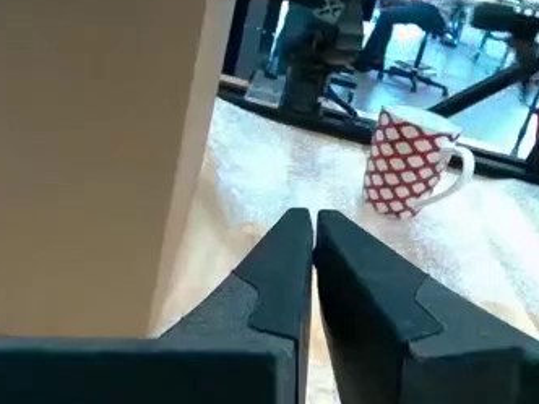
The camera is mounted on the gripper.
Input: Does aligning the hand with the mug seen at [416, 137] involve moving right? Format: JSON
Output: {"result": true}
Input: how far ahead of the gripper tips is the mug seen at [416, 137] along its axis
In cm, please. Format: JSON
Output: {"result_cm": 39.0}
